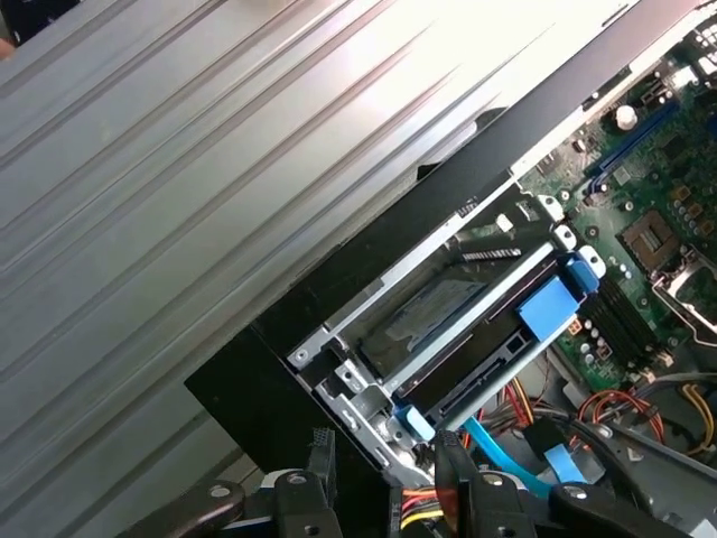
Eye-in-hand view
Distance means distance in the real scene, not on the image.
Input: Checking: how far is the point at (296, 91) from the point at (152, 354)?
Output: 235 millimetres
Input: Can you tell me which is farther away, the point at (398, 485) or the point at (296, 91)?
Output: The point at (296, 91)
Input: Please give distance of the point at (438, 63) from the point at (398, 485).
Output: 327 millimetres
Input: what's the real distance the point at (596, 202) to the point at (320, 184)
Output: 227 millimetres
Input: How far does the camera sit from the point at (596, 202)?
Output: 363 millimetres
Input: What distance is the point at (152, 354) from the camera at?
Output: 340 millimetres
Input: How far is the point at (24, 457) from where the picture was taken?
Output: 329 millimetres
